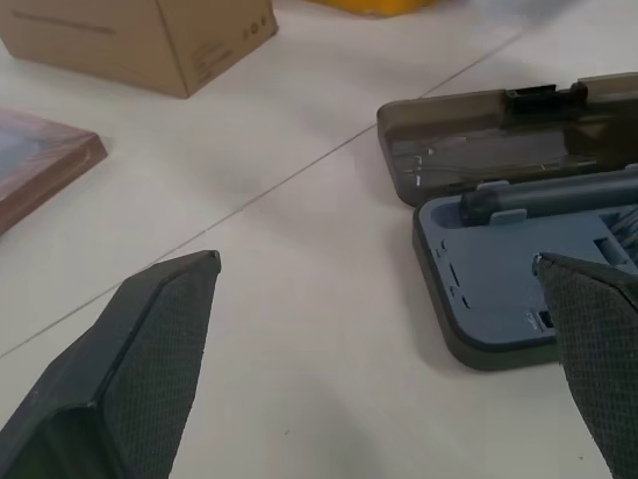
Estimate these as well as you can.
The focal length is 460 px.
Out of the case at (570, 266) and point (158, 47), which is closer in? The case at (570, 266).
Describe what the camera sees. A plastic case with a blue-grey interior and a see-through brownish lid sits on the right, with a dark rod-shaped tool in it. A brown cardboard box and part of a reddish-brown framed object are on the left, and something yellow is cut off at the top. Two dark, textured gripper fingers reach in from the lower corners.
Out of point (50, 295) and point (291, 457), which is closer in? Point (291, 457).
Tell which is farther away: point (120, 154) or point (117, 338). Point (120, 154).
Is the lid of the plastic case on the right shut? No, the lid of that case is open.
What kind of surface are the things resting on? They are on a smooth, off-white surface with a thin dark line running across it.
